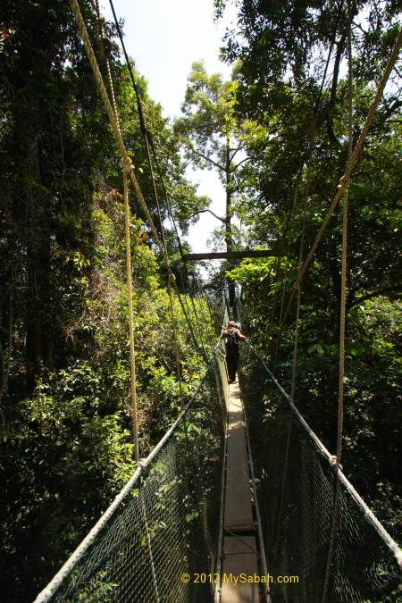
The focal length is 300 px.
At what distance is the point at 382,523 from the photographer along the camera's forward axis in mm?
1604

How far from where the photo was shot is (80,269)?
9.54 ft

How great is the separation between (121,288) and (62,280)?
69cm

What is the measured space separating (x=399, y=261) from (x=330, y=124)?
1303 mm

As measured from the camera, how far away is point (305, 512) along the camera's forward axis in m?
1.11

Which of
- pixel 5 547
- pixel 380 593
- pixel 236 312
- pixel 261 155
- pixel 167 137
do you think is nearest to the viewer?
pixel 380 593

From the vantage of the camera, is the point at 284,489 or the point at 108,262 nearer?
the point at 284,489

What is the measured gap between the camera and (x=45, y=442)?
2258 millimetres

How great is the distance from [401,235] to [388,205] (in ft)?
0.85

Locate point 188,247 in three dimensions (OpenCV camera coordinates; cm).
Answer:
(-44, -198, 1090)

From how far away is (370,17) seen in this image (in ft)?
7.54

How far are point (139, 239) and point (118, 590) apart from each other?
354 centimetres

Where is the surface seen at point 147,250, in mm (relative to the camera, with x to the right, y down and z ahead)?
(-771, -739, 4355)

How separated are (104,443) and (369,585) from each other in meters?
1.99

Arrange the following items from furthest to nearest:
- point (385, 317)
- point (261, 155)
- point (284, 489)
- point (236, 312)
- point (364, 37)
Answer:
point (236, 312), point (385, 317), point (261, 155), point (364, 37), point (284, 489)

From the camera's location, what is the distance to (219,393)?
3.13 m

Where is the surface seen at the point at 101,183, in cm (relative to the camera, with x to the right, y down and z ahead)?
(-108, -128, 325)

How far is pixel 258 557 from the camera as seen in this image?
73.4 inches

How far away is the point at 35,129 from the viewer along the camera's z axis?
92.3 inches

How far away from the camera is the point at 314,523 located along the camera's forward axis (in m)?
1.00

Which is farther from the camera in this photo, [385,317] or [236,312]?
[236,312]

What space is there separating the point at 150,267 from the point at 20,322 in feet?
7.10

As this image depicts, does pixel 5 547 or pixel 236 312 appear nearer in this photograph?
pixel 5 547
